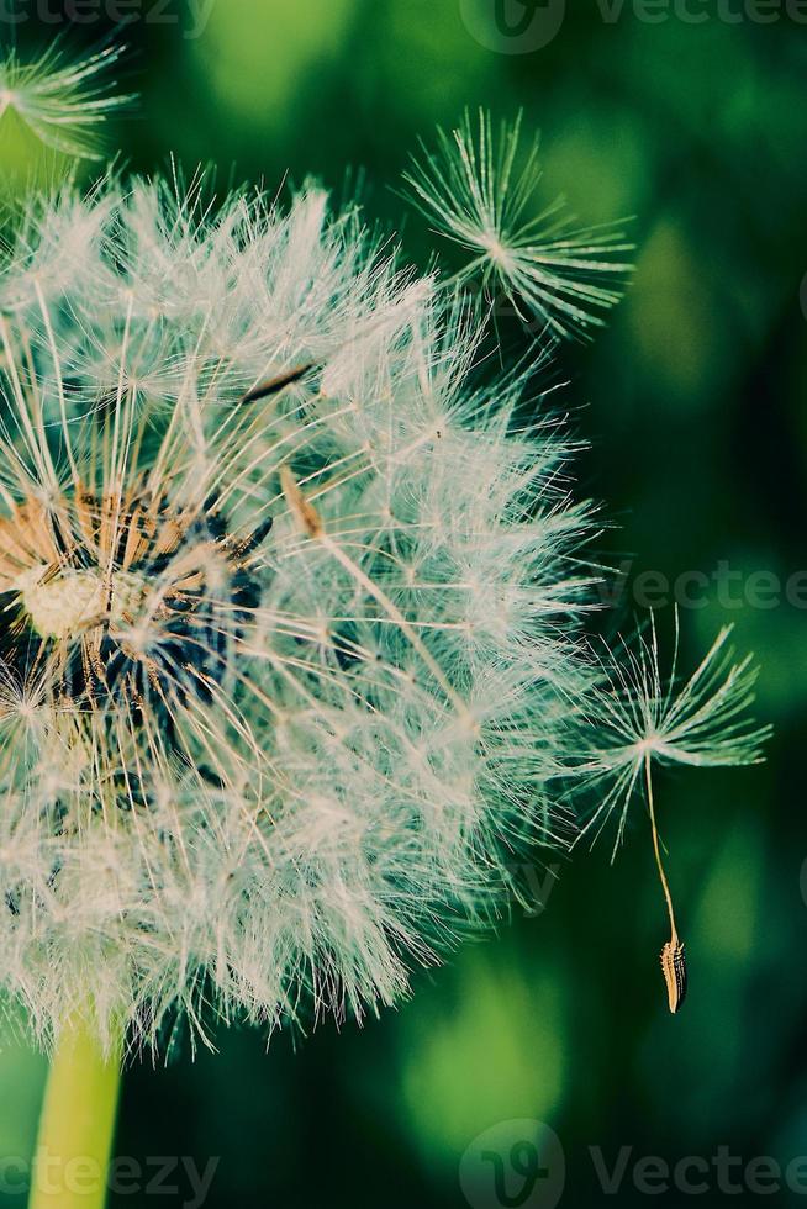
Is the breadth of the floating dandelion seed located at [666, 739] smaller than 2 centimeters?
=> Yes.
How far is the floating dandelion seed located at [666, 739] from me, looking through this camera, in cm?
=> 7
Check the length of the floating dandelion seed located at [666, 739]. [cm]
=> 2
